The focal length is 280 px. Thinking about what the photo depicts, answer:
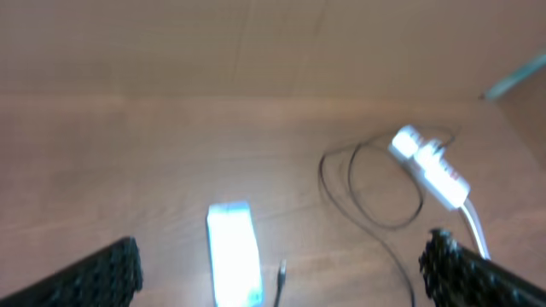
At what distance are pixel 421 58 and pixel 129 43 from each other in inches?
25.34

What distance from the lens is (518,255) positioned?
0.61 m

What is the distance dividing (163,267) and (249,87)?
1.341ft

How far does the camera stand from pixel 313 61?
0.61m

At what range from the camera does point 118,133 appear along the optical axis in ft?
1.68

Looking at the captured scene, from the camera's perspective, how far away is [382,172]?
0.63m

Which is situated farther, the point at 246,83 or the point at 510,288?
the point at 246,83

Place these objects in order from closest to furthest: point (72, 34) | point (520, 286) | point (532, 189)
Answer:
point (520, 286), point (72, 34), point (532, 189)

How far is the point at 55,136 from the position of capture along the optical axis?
479 mm

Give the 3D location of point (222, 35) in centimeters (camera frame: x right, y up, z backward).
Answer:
(-9.4, 21.6, -50.3)

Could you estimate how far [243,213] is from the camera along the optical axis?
490 mm

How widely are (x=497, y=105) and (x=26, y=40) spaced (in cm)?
119.5

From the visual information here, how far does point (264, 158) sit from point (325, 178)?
13.6 cm

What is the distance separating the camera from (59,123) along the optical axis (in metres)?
0.49

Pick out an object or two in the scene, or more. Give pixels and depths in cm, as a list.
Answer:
- socket (431, 166): 61.1 cm
- phone (234, 255): 45.5 cm

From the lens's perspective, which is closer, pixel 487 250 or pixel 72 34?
pixel 72 34

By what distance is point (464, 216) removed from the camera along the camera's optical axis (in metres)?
0.63

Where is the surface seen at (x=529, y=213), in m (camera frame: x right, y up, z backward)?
(0.639, -0.149, -0.686)
